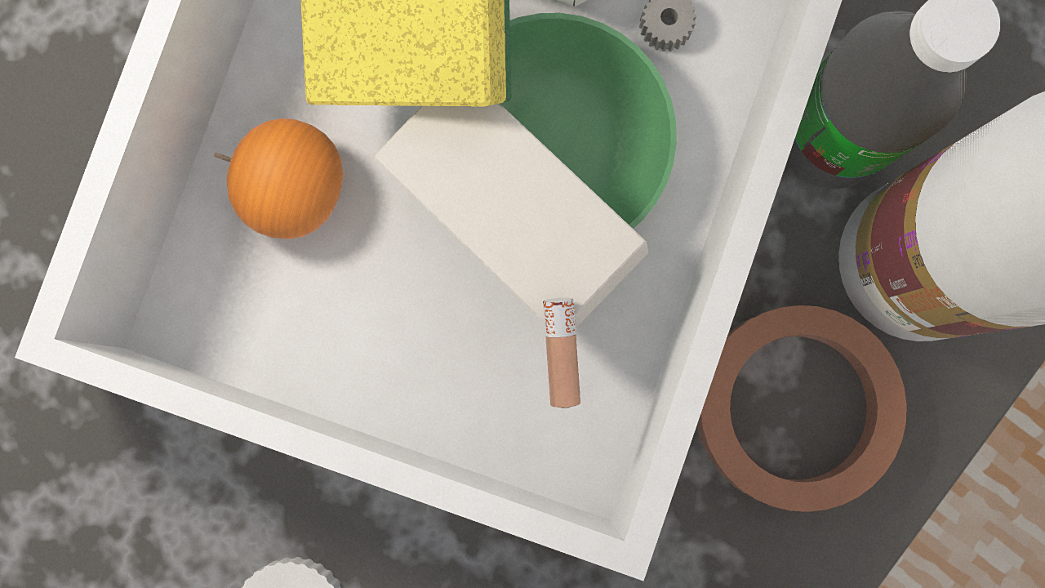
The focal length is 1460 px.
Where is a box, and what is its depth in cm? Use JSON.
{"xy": [513, 205], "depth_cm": 70.1}
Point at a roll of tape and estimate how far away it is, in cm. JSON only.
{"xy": [877, 425], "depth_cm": 75.2}
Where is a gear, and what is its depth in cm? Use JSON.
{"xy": [665, 32], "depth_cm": 76.9}
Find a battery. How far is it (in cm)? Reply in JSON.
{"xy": [562, 352], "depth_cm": 67.9}
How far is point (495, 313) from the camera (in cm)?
77.8
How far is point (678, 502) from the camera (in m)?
0.774
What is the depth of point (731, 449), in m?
0.752
